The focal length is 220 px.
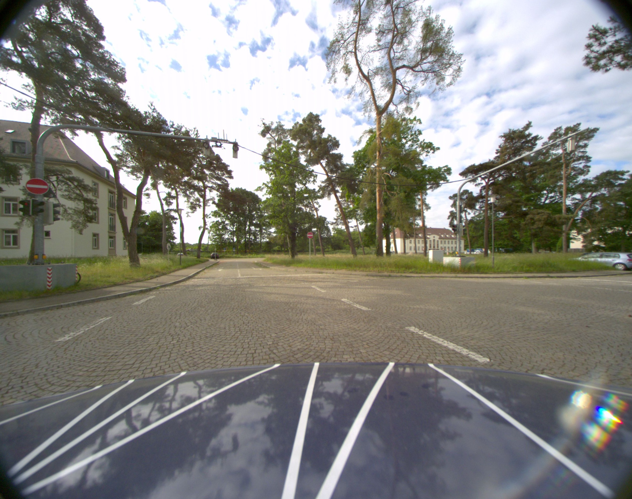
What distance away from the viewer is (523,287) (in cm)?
1019

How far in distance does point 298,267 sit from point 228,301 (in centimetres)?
1399

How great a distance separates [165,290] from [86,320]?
15.8ft

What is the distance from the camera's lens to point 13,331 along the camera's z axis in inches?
194

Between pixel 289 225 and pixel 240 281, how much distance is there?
502 inches

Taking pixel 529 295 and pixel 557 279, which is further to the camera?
pixel 557 279

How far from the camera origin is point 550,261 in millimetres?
16281

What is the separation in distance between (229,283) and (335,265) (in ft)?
30.7

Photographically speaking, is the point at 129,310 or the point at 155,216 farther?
the point at 155,216

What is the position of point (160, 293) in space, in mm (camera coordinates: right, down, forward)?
(-6923, 1819, 9816)

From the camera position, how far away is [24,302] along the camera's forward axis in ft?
23.6

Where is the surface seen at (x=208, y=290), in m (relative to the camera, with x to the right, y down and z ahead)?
(-4.80, 1.71, 9.84)

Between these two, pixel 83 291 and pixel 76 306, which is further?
pixel 83 291

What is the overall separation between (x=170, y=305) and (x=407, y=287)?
31.5ft

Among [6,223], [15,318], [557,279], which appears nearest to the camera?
[15,318]

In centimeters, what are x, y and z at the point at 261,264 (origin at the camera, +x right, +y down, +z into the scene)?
(-749, 172, 2999)

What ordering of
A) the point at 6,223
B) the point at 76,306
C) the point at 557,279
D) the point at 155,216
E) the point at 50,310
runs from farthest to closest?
the point at 155,216
the point at 6,223
the point at 557,279
the point at 76,306
the point at 50,310

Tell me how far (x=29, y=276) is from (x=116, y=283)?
3.12m

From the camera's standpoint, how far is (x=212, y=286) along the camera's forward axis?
10828 mm

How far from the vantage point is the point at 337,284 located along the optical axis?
1131 cm

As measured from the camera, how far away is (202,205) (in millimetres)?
42278

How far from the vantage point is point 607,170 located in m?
47.4

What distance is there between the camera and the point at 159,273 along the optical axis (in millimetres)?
14952
